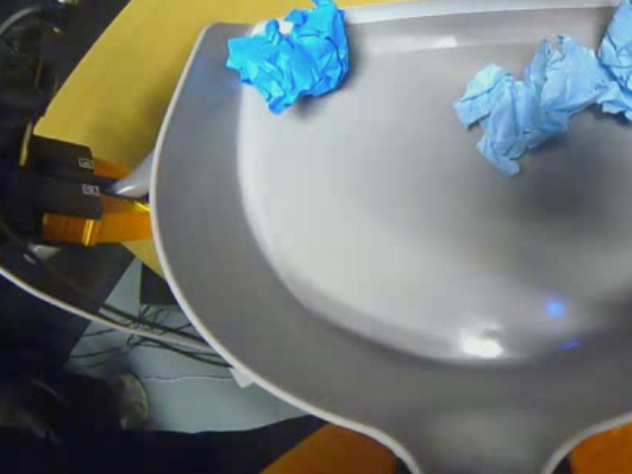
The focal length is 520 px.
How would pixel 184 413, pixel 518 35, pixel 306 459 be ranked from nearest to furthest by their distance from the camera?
pixel 306 459 → pixel 518 35 → pixel 184 413

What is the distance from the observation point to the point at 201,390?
124.5 cm

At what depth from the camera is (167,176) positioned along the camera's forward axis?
0.528 feet

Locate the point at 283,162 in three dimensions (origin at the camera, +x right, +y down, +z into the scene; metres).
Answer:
(-0.012, -0.030, 0.180)

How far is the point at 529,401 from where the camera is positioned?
0.386 feet

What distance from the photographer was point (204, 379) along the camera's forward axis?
1249 millimetres

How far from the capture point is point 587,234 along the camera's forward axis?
138 millimetres

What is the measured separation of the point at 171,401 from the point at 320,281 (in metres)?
1.29

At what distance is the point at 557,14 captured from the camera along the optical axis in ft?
0.46

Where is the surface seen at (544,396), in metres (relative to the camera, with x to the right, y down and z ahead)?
(0.057, 0.050, 0.118)

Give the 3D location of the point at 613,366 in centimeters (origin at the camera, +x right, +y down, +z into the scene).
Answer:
(7.7, 4.3, 11.6)

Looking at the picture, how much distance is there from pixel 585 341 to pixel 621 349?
0.01 metres

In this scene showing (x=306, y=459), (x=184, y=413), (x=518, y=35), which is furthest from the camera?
(x=184, y=413)

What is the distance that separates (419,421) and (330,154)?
0.10 meters

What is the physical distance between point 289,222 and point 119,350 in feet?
4.66

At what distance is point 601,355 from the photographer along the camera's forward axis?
12.2 centimetres

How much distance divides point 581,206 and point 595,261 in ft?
0.07

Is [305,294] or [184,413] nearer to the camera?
[305,294]

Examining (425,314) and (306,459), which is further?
(425,314)

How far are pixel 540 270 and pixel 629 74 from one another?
0.256ft

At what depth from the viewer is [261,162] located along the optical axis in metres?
0.18

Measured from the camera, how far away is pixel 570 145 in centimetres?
14.2
